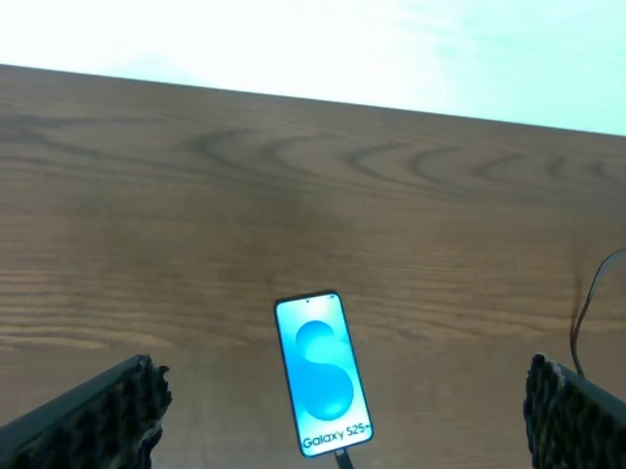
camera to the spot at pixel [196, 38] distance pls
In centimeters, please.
Around 52.8 cm.

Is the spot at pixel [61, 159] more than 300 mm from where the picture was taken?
Yes.

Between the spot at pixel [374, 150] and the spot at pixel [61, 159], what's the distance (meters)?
Approximately 0.387 m.

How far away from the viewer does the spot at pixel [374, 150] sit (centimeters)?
The camera is 59.5 cm from the spot at pixel [374, 150].

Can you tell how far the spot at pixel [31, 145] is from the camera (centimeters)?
Its depth is about 51.5 cm.

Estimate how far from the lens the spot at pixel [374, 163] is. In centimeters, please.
58.6 cm or so.

